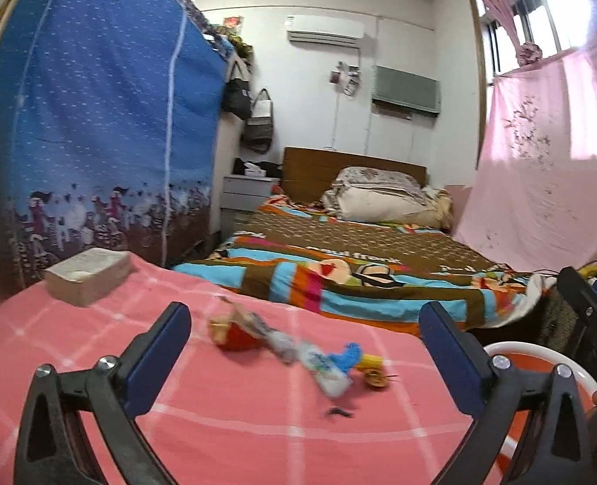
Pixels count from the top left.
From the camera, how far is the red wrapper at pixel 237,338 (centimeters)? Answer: The camera sees the red wrapper at pixel 237,338 at a depth of 24.1 centimeters.
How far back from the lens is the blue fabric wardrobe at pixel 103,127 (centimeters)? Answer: In this image, the depth of the blue fabric wardrobe at pixel 103,127 is roughly 64.2 centimeters.
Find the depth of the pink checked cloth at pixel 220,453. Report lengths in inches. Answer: Measured from the camera, the pink checked cloth at pixel 220,453 is 5.2 inches away.
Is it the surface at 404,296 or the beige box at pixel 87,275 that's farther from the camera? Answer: When the surface at 404,296 and the beige box at pixel 87,275 are compared by camera distance, the farther is the surface at 404,296.
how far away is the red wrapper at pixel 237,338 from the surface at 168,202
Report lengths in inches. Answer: Straight-line distance, the surface at 168,202 to the red wrapper at pixel 237,338: 44.3 inches.
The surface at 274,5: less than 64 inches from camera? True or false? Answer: false
